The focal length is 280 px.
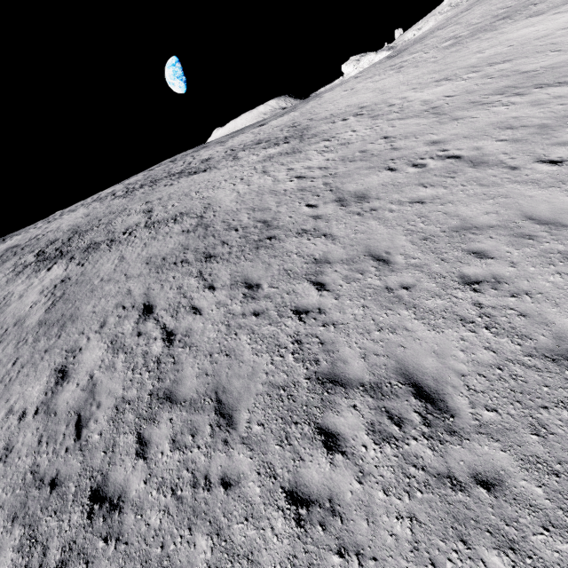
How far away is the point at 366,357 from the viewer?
243 inches

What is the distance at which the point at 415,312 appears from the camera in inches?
259

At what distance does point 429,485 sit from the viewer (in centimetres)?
430

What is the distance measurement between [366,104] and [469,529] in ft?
80.7

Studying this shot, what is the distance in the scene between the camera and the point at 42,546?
528 centimetres

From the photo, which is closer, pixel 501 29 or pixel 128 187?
pixel 501 29

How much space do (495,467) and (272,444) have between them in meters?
3.60

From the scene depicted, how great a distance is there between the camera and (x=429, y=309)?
654 cm

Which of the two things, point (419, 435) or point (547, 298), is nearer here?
point (419, 435)

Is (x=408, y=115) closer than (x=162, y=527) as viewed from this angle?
No

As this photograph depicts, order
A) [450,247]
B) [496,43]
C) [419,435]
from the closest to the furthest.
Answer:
[419,435], [450,247], [496,43]

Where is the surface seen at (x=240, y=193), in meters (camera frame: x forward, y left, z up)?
(17.03, 2.58, 5.46)

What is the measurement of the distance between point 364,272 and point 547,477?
5.32 m

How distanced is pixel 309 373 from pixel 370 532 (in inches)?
111

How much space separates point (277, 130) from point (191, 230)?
1918cm

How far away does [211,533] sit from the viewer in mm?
4648

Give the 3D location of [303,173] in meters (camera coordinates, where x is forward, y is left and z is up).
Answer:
(15.63, -1.05, 6.08)

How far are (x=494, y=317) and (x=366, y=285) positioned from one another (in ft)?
9.45

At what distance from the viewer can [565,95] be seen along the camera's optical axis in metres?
11.1

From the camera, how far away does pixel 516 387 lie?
4.88 m

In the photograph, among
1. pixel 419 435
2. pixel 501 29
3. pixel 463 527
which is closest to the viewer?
pixel 463 527

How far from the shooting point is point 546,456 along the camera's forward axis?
4129mm

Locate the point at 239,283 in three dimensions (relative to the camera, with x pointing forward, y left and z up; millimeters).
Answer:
(9758, 1540, 15)
